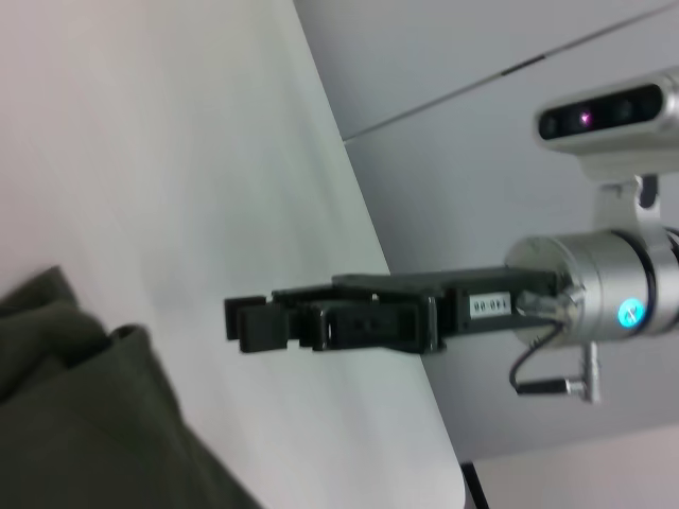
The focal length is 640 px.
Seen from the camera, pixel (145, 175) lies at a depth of 14.0 in.
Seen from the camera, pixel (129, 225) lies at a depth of 13.0 in.
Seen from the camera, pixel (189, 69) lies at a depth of 16.9 in.
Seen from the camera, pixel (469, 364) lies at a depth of 27.0 in.
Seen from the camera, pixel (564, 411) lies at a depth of 26.2 in.
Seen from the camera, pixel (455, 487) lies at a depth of 24.6 in.
